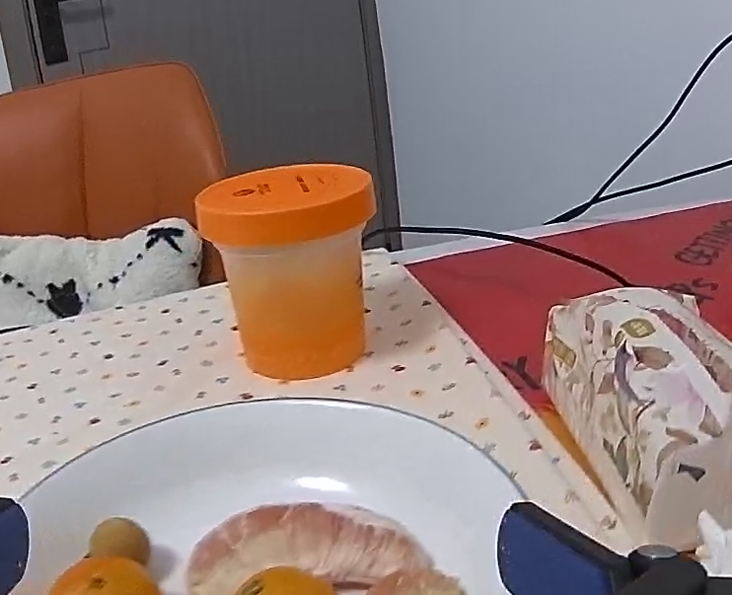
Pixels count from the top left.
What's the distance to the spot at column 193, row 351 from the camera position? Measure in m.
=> Approximately 0.472 metres
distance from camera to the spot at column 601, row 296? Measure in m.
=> Approximately 0.350 metres
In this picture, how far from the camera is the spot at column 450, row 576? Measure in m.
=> Approximately 0.251 metres
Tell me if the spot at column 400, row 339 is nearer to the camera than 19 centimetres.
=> No
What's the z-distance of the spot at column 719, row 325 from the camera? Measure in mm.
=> Approximately 448 millimetres
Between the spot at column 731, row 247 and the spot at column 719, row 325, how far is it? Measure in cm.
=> Approximately 15.5 centimetres
